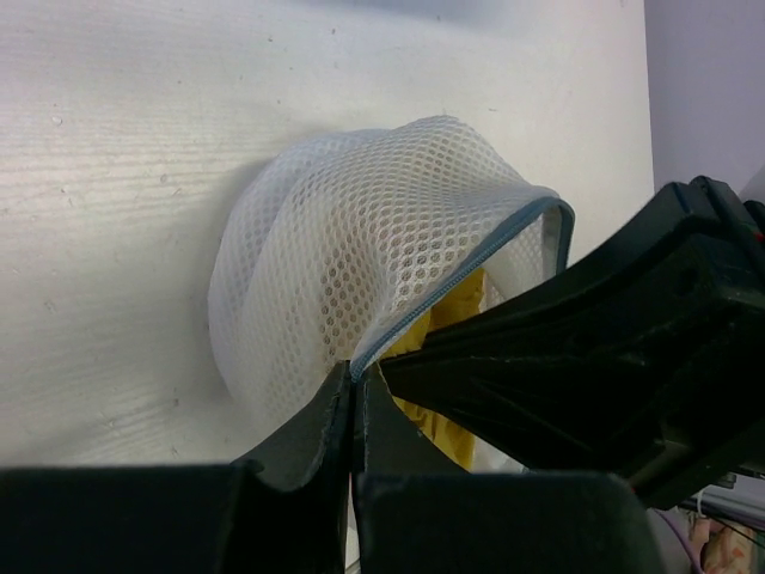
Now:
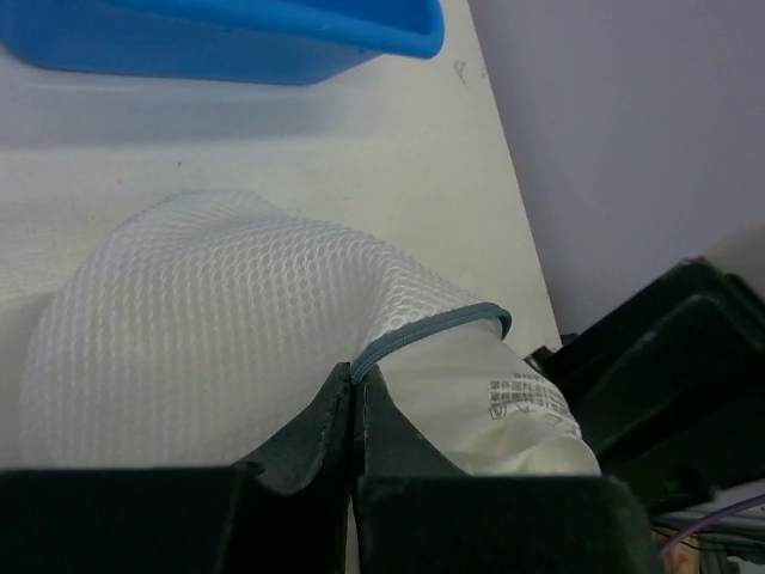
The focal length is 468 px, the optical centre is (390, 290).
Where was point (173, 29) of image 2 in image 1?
out of view
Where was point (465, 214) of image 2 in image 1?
[598, 152]
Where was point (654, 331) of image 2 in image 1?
moved
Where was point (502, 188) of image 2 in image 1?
[636, 129]
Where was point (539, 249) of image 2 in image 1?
hidden
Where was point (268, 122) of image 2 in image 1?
[426, 0]
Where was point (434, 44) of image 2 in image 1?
out of view
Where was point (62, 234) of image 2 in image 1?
[209, 94]
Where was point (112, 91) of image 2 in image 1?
out of view
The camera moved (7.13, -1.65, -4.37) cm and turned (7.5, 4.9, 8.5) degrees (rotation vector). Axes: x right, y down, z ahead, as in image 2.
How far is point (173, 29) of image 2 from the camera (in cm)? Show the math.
Same point in image 1: out of view, so can't triangulate
Depth ~ 24.1 cm
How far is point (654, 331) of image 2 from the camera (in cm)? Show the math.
Same point in image 1: it moved, so can't triangulate
Depth ~ 15.0 cm
